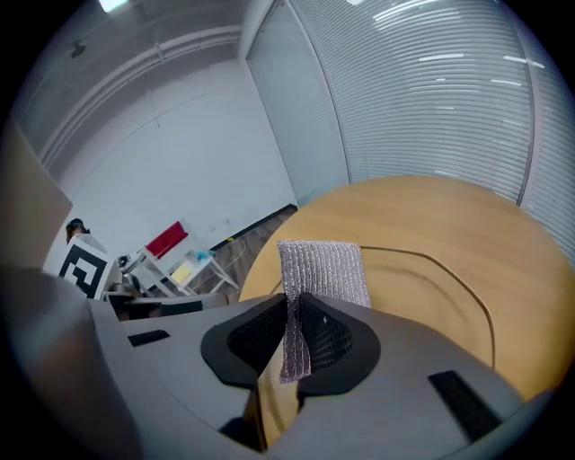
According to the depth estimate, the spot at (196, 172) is one hundred fifty-one centimetres from the camera.
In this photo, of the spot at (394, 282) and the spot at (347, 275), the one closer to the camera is the spot at (347, 275).
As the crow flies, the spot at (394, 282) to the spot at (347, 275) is fifteen centimetres.
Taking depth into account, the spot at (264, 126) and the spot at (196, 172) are one hundred twelve centimetres apart.
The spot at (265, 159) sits one hundred seventy-nine centimetres from the camera.
